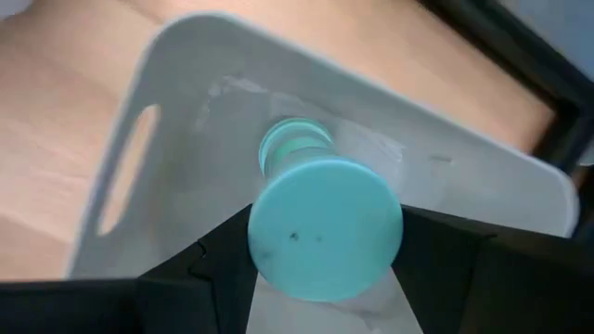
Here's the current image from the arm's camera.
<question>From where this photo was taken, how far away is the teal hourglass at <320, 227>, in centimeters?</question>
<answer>8.4 cm</answer>
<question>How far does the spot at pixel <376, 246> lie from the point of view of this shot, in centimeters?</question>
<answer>8.6 cm</answer>
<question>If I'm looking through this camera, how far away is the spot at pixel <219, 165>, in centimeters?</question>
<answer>18.8 cm</answer>
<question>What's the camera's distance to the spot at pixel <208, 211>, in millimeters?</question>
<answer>192 mm</answer>
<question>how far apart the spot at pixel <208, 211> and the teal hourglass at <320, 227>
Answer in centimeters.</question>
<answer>12.5 cm</answer>
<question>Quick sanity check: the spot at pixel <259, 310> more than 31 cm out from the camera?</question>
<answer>no</answer>
